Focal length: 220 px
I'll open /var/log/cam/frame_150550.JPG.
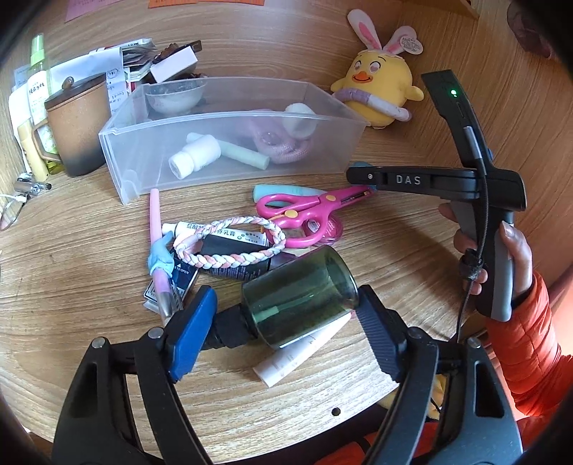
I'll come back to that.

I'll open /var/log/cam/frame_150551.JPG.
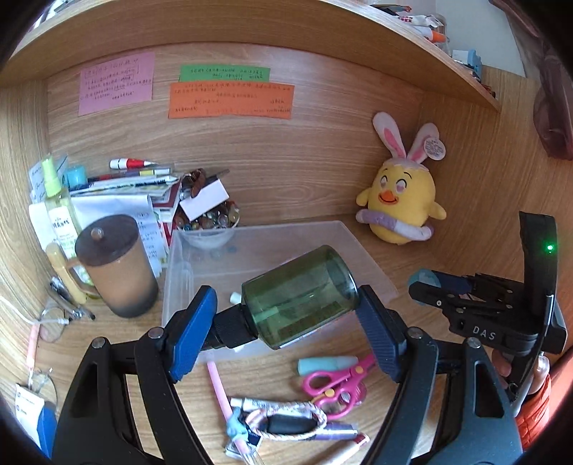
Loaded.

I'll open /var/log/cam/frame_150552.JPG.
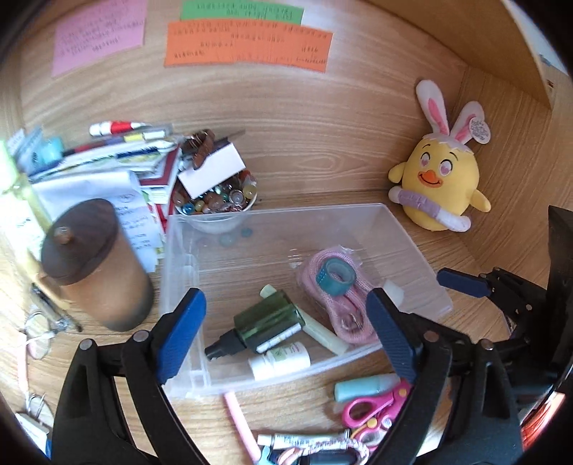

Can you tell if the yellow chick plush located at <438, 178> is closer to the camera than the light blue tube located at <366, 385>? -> No
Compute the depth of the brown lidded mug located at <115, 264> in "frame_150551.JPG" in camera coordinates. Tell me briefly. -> Maybe 17.7 cm.
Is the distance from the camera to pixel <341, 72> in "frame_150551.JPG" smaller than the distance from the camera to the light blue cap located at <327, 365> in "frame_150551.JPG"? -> No
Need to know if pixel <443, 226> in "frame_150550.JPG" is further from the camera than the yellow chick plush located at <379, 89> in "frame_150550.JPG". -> No
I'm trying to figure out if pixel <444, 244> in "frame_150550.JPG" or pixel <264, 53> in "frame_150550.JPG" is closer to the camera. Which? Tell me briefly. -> Should be pixel <444, 244> in "frame_150550.JPG".
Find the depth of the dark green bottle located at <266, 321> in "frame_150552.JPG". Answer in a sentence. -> It's about 16.4 cm away.
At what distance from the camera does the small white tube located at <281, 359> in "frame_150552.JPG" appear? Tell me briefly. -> 16.0 cm.
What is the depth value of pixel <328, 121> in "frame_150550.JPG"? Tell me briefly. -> 18.7 cm, roughly.
